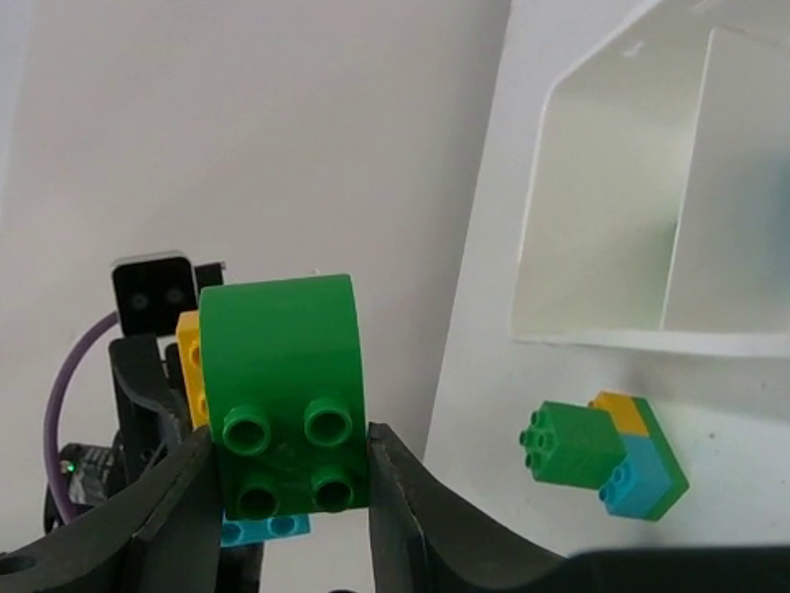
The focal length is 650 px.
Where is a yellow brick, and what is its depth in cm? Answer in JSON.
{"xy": [626, 417], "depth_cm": 35.5}
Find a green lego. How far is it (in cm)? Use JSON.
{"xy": [278, 340], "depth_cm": 12.8}
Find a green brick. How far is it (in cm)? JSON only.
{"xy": [677, 478], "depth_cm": 32.6}
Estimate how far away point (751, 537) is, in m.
0.282
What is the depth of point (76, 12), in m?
0.751
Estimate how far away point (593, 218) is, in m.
0.352
